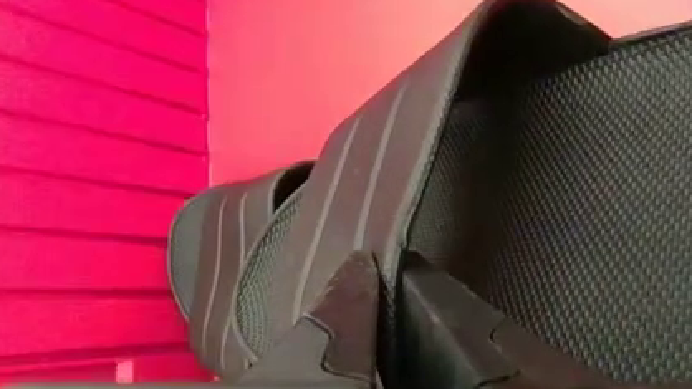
In the depth comparison of point (664, 255) and point (68, 121), the closer one is point (664, 255).
In the depth comparison of point (378, 234) and point (570, 88), the closer one is point (378, 234).
In the depth comparison of point (38, 60) and point (2, 343), the closer one is point (2, 343).
Point (343, 341) lies at roughly 6.6 centimeters from the camera.
